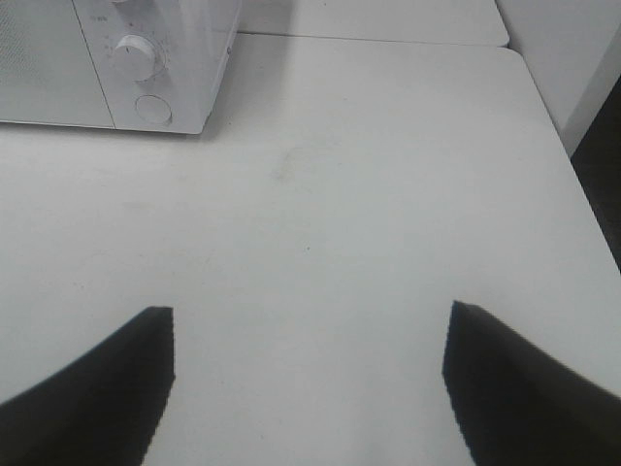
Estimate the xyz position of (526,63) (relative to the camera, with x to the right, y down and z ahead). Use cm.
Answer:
(29.7, -20.8, 67.4)

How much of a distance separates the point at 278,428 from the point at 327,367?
0.188 feet

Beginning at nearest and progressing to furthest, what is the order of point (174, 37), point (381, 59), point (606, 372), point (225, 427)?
point (225, 427)
point (606, 372)
point (174, 37)
point (381, 59)

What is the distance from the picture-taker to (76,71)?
472mm

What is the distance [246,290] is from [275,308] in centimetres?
3.0

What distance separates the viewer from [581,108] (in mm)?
564

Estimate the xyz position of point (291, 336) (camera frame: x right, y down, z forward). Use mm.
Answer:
(-16, 99, 392)

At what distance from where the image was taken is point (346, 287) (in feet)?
1.39

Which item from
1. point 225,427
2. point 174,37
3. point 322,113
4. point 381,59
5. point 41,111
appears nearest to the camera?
point 225,427

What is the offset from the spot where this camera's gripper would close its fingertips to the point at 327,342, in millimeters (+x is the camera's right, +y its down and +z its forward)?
(13, 71, 269)

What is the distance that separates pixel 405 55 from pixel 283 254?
0.38 m

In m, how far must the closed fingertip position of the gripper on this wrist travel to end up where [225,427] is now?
0.26

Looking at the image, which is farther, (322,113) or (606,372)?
(322,113)

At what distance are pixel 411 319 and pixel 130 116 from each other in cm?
34.7

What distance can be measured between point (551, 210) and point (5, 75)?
560 millimetres

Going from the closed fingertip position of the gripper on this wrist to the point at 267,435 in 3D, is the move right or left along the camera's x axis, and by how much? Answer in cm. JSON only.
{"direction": "left", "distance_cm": 3.1}

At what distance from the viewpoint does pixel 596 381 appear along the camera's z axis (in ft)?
1.24

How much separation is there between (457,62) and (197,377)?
527 mm

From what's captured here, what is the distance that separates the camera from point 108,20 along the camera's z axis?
16.89 inches

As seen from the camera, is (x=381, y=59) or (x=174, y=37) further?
(x=381, y=59)

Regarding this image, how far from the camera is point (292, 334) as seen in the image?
0.39 metres

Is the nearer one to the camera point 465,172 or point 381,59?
point 465,172

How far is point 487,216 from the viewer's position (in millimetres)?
484

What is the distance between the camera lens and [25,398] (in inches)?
3.05

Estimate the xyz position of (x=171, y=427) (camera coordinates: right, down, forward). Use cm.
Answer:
(-9.8, 15.0, 34.5)

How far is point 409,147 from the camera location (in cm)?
54.8

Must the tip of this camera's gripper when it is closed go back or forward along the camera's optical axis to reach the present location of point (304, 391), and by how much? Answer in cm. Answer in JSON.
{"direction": "forward", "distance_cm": 24.3}
